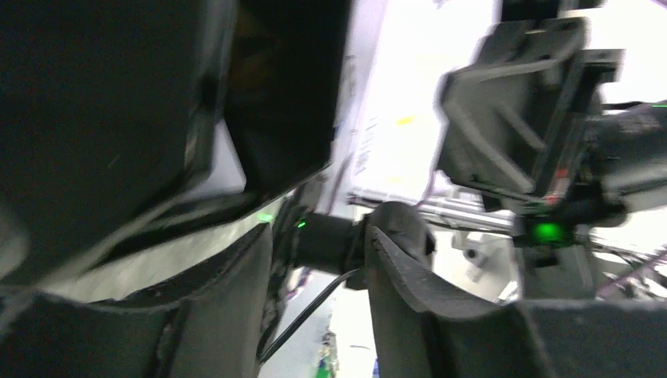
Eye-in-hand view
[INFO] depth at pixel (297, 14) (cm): 16.8
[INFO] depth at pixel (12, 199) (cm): 8.5
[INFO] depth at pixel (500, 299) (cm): 64.2
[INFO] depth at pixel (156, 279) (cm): 17.9
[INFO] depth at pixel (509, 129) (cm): 16.5
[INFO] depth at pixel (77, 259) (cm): 7.7
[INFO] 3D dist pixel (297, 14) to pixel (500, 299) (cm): 64.6
